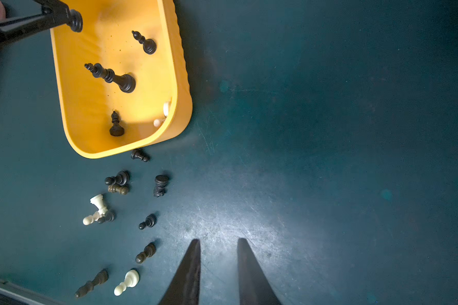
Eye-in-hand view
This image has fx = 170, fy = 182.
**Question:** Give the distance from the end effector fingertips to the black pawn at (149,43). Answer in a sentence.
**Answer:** The gap from the gripper tips to the black pawn at (149,43) is around 10.6 in.

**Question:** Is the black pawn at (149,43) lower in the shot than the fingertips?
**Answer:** No.

